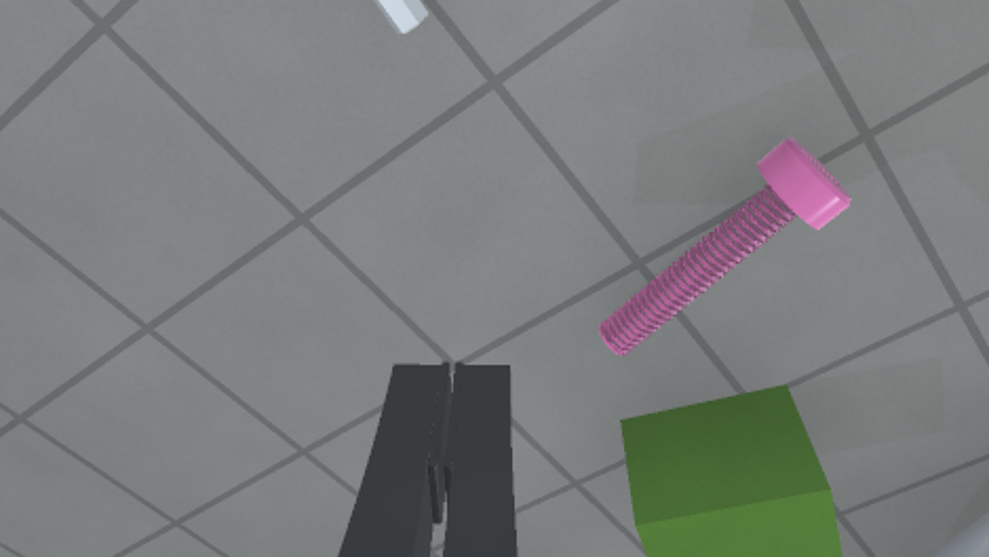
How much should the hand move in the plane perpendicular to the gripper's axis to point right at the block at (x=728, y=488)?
That's 2.0 inches right and 1.6 inches down.
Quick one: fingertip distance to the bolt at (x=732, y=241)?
It measures 2.2 inches.
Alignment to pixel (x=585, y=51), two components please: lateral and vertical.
Roughly 0.8 inches right and 1.5 inches up.
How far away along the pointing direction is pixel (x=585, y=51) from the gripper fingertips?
Around 1.5 inches forward.
